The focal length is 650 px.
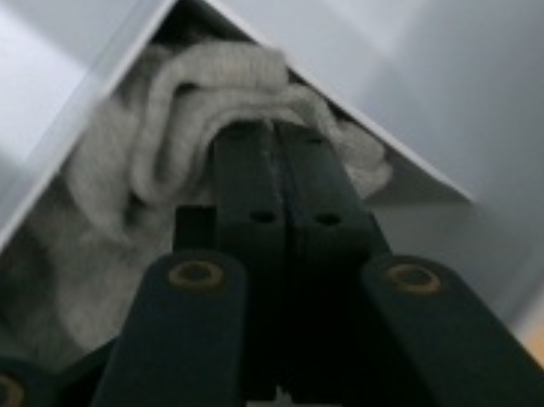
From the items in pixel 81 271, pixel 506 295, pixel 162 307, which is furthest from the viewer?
pixel 81 271

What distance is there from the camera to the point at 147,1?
0.421ft

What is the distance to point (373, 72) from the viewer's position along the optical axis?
15.5 centimetres

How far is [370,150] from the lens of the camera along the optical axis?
104 mm

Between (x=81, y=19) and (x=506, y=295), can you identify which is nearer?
(x=506, y=295)

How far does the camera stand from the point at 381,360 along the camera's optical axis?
0.222 feet

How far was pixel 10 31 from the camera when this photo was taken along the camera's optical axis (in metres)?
0.132

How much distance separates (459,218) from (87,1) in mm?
88

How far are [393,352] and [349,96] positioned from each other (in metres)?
0.098

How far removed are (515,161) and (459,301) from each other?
0.151 ft

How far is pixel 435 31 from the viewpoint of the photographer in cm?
14.6

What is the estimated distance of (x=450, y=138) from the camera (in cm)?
12.3

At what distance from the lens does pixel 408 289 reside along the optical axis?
7.1 cm

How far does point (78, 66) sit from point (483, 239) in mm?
90

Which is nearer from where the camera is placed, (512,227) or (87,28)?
(512,227)

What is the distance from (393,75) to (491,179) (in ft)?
0.165

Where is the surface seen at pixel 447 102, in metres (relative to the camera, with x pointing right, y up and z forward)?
(0.034, 0.020, 0.130)

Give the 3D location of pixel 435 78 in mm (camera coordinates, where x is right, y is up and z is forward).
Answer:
(34, 26, 138)

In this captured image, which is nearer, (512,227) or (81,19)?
(512,227)

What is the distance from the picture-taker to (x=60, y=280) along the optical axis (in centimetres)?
11.8

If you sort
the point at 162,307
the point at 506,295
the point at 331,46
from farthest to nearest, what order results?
1. the point at 331,46
2. the point at 506,295
3. the point at 162,307

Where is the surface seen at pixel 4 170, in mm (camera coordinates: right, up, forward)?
(-61, 7, 141)

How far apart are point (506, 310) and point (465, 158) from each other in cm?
3.2
